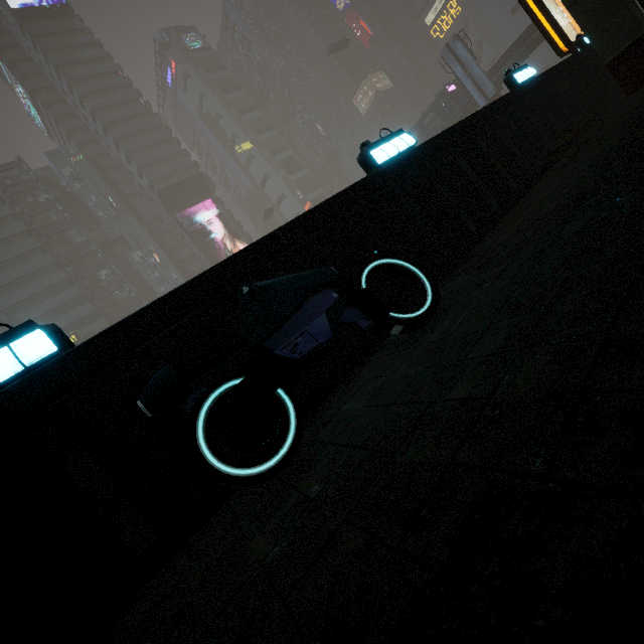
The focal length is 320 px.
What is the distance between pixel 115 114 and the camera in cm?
5509

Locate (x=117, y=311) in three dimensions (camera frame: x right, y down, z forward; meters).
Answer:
(-33.21, -1.71, 52.22)

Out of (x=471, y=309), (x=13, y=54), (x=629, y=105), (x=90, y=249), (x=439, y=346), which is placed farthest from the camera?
(x=13, y=54)

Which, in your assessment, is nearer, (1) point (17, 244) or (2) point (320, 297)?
(2) point (320, 297)

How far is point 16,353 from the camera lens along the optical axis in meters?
2.75

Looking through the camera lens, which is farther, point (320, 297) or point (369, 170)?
point (369, 170)

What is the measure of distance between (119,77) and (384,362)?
78383 millimetres

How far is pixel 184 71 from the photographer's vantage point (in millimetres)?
76438

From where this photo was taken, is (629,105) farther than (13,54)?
No

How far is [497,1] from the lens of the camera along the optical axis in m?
79.8

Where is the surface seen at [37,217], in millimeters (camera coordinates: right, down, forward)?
(-44582, -16334, 50500)

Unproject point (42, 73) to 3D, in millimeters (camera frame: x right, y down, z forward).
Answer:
(-50649, -44991, 58406)

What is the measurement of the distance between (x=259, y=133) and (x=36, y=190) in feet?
152

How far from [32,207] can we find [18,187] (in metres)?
3.87

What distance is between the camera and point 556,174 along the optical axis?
20.0ft

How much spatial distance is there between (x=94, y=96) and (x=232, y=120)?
30935 millimetres

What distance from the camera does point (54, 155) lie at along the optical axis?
53.9 m

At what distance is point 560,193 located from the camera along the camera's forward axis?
175 inches

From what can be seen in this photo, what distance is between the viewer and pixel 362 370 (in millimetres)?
3676

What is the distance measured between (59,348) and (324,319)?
2.42 metres

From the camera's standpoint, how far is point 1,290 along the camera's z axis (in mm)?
44062

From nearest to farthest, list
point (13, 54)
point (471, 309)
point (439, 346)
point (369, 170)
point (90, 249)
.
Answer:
point (439, 346) → point (471, 309) → point (369, 170) → point (90, 249) → point (13, 54)

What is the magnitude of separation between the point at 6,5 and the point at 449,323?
3460 inches
